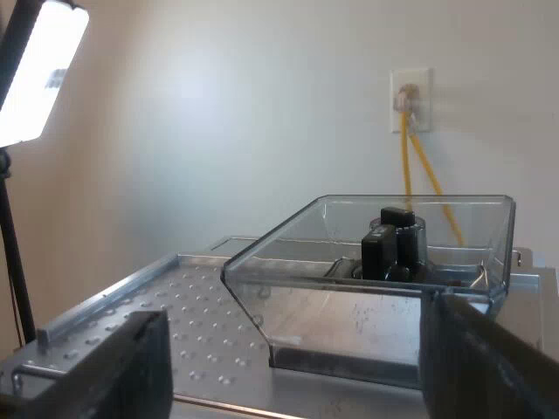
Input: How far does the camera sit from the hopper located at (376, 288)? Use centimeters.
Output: 23.3 cm
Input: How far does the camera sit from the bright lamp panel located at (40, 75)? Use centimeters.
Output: 104.7 cm
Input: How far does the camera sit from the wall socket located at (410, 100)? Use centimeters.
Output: 105.1 cm
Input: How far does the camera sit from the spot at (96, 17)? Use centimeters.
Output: 126.5 cm
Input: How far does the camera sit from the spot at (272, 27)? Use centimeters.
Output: 111.7 cm
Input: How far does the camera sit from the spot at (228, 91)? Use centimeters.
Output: 118.4 cm
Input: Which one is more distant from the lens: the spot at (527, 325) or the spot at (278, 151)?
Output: The spot at (278, 151)
